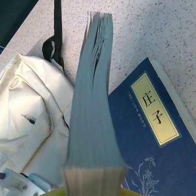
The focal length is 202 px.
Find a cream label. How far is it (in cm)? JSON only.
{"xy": [155, 109], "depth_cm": 25.4}
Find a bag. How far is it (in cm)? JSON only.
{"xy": [22, 123], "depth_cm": 45.5}
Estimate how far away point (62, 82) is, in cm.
39.0
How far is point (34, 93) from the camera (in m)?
0.439
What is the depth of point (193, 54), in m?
0.259
